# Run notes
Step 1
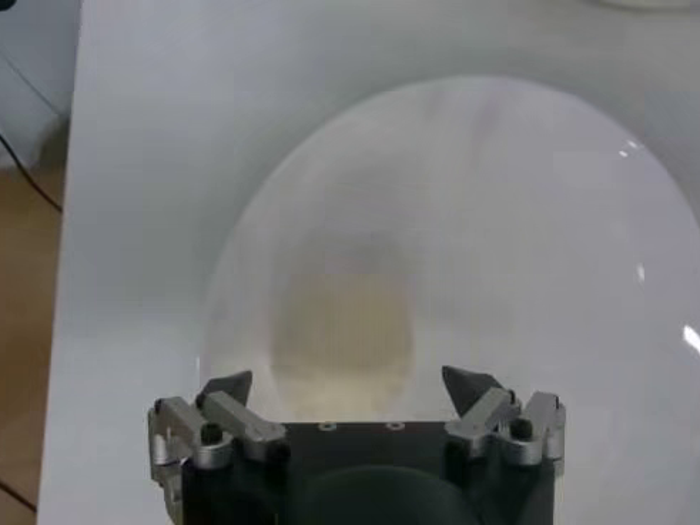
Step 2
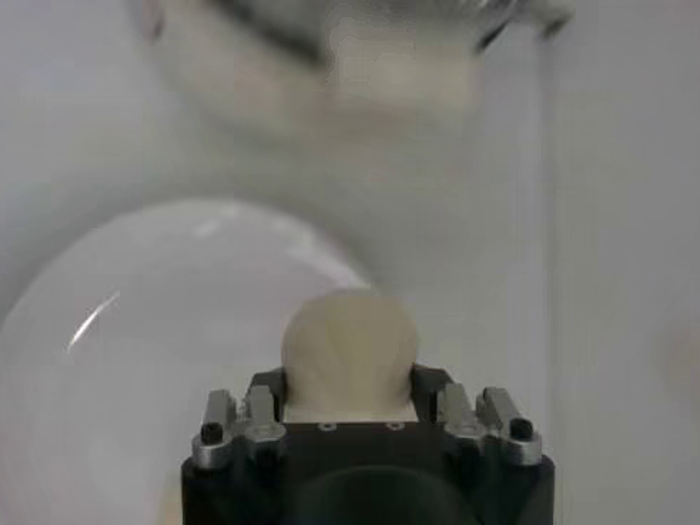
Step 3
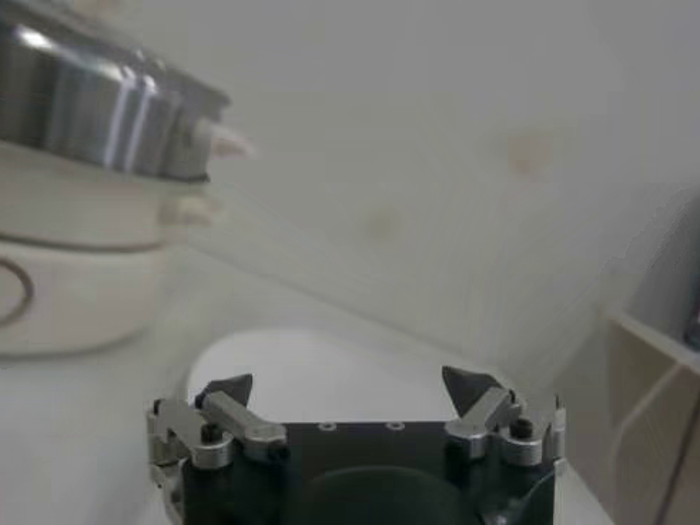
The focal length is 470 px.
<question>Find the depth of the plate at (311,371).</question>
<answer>~18.1 inches</answer>
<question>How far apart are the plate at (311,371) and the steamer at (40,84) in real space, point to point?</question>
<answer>~12.6 inches</answer>
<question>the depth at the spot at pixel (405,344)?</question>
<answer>~26.9 inches</answer>
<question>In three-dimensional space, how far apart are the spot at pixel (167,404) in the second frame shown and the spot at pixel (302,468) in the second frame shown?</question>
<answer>~9.8 inches</answer>
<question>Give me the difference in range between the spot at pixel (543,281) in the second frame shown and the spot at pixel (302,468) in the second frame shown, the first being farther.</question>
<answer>~14.7 inches</answer>
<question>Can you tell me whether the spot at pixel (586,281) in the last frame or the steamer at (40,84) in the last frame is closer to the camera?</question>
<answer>the steamer at (40,84) in the last frame</answer>
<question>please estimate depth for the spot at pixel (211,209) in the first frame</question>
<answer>~9.8 inches</answer>
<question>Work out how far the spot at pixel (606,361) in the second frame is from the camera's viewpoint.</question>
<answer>~18.1 inches</answer>
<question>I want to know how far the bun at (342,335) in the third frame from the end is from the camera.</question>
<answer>~10.3 inches</answer>
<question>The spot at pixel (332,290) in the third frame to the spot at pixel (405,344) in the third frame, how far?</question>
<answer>~5.4 inches</answer>
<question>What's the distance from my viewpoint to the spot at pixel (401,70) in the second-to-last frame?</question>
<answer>~9.0 inches</answer>
